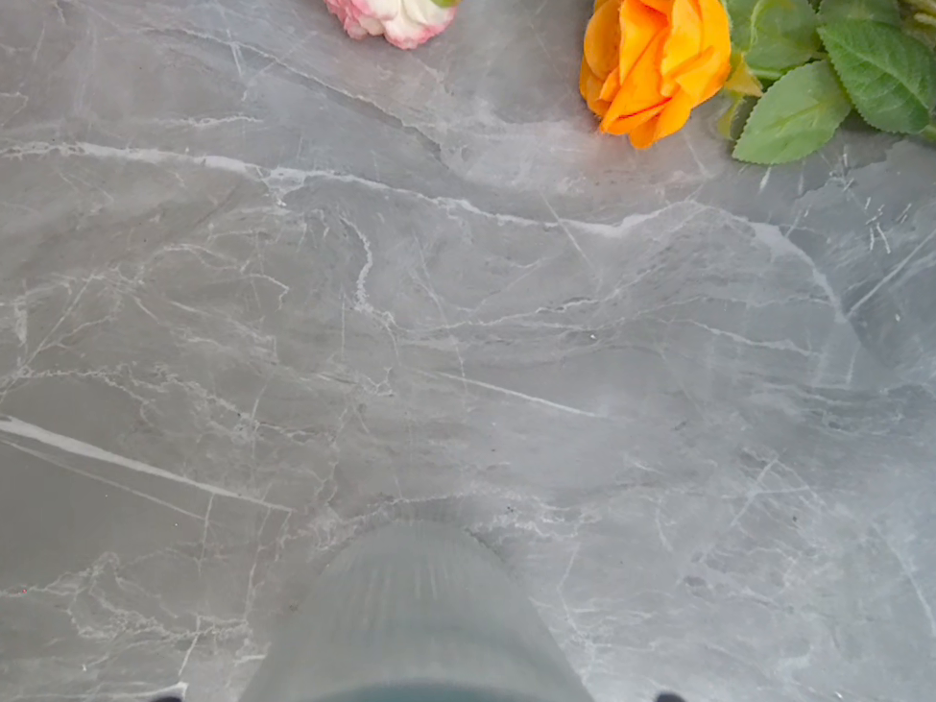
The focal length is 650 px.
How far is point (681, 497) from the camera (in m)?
0.254
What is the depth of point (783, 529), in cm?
25.1
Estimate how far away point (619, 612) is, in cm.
24.4
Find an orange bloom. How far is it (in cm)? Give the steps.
Position in the image: (658, 51)
Opposite edges: (583, 55), (732, 53)
Size in the image = sqrt((732 - 583)^2 + (55 - 53)^2) = 149 px
Physical size ≈ 5.9 cm
Depth = focal length * physical size / size in the image = 650 * 5.9 / 149 = 25.7 cm
